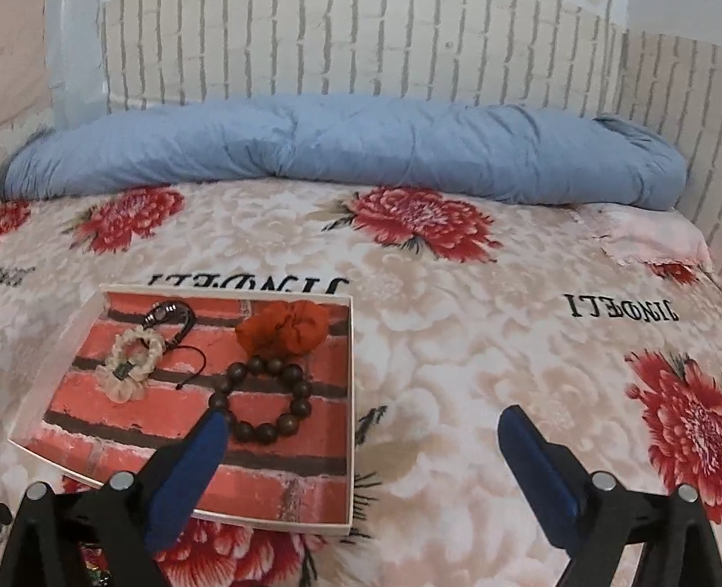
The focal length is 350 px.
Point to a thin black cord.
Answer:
[203,357]

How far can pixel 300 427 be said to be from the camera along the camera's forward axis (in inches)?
11.04

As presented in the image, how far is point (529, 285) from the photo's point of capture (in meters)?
0.459

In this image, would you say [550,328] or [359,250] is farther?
[359,250]

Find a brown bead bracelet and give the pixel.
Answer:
[265, 399]

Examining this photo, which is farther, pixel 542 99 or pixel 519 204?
pixel 542 99

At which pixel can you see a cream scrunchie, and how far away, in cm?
[133, 365], 28.6 cm

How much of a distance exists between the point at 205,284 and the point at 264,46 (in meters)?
0.865

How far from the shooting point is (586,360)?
1.151ft

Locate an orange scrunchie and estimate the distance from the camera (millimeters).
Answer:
(285, 328), 305 millimeters

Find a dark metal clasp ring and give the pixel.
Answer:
[172,314]

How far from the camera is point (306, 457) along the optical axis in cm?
25.9

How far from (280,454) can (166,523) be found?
21.2cm

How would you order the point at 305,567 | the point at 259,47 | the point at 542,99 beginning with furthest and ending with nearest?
the point at 542,99 → the point at 259,47 → the point at 305,567

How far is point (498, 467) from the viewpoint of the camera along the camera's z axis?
252 mm

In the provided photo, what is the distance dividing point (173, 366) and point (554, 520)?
349mm

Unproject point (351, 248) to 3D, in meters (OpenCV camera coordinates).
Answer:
(-0.013, -0.064, 0.496)

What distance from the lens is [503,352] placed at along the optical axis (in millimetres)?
354

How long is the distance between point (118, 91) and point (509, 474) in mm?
1468

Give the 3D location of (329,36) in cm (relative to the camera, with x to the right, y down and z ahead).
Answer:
(-9.4, -77.6, 83.3)

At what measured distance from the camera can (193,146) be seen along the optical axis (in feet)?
2.103

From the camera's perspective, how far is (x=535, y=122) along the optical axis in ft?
2.197
